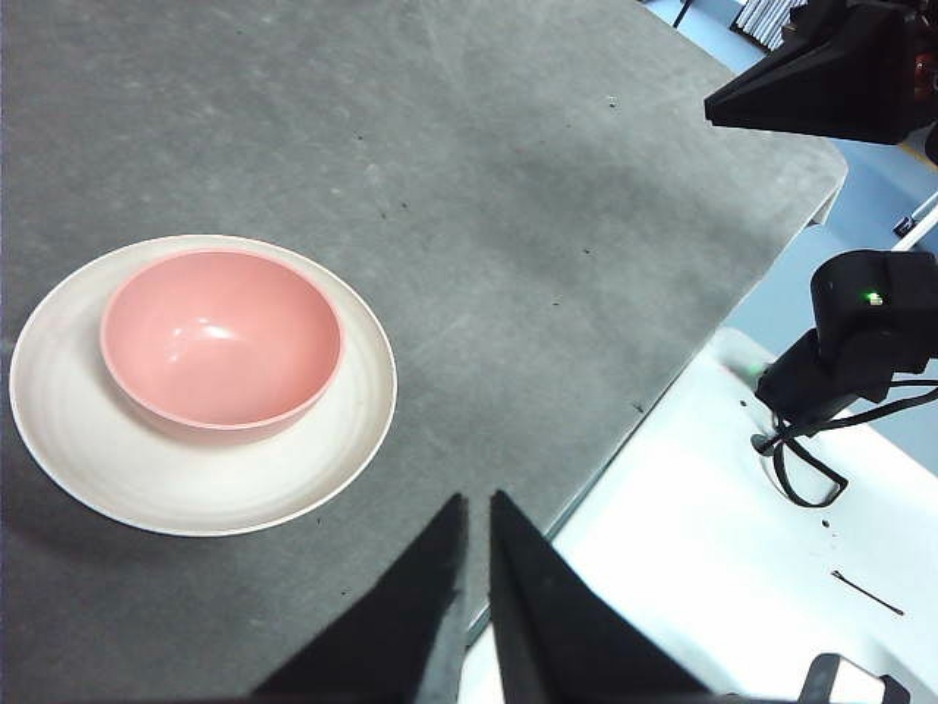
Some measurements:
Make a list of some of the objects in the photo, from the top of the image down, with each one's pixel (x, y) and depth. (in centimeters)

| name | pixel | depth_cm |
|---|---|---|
| pink bowl | [223, 345] | 41.2 |
| white plate | [68, 412] | 35.3 |

